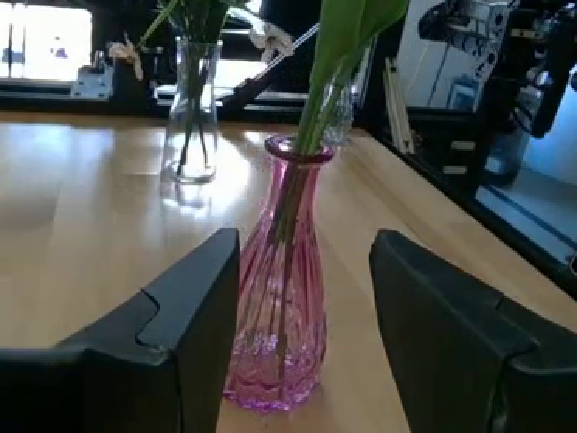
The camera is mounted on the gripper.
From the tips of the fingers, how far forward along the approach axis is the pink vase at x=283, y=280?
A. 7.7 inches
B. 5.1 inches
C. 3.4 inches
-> B
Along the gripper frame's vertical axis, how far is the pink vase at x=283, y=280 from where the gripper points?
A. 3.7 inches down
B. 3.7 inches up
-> A
